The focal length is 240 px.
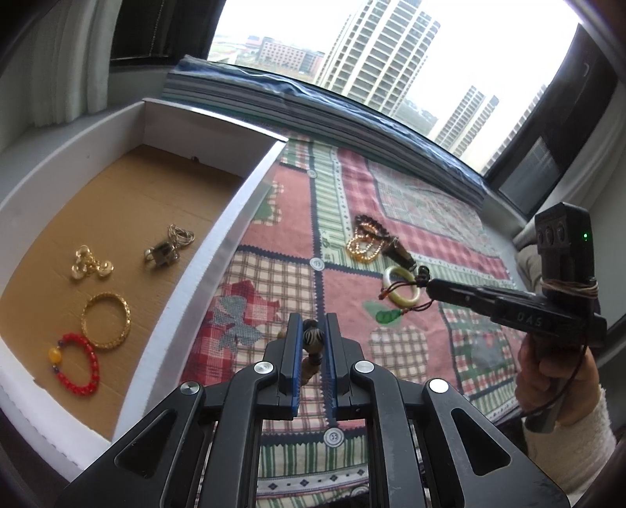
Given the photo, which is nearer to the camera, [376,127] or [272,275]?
[272,275]

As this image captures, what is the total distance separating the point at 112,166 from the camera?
12.01 inches

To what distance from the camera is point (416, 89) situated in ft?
2.10

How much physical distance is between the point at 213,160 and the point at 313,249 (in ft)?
0.81

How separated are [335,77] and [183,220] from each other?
680 millimetres

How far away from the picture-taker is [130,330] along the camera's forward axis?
0.20 meters

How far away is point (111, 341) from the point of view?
6.99 inches

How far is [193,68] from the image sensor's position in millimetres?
458

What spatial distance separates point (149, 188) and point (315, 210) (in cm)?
29.4

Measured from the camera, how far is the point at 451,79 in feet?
1.93

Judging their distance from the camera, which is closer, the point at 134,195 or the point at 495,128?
the point at 134,195

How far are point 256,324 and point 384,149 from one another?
0.64 metres

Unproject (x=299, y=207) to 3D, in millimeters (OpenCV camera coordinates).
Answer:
(-19, -91, 420)

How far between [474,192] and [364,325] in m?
0.82

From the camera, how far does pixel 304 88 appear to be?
562 mm

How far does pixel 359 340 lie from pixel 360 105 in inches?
27.48

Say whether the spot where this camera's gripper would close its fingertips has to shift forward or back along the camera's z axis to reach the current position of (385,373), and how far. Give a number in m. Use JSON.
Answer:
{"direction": "back", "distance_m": 0.054}

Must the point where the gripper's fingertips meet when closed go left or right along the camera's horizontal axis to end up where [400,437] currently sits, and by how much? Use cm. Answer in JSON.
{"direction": "right", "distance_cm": 2.4}

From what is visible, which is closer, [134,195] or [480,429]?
[480,429]

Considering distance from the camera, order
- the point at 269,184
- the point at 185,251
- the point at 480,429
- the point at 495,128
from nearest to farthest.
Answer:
1. the point at 480,429
2. the point at 185,251
3. the point at 269,184
4. the point at 495,128

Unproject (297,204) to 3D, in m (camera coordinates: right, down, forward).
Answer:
(-0.024, -0.096, 0.421)

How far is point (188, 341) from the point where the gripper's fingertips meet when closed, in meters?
0.15

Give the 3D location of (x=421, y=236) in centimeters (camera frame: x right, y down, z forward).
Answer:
(26.0, -5.2, 52.5)

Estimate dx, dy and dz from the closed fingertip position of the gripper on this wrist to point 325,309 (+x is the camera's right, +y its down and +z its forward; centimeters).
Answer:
(1.9, 3.2, 18.3)

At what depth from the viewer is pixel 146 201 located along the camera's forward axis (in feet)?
0.98

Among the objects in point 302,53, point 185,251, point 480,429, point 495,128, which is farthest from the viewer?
point 495,128

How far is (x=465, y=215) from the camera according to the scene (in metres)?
0.74
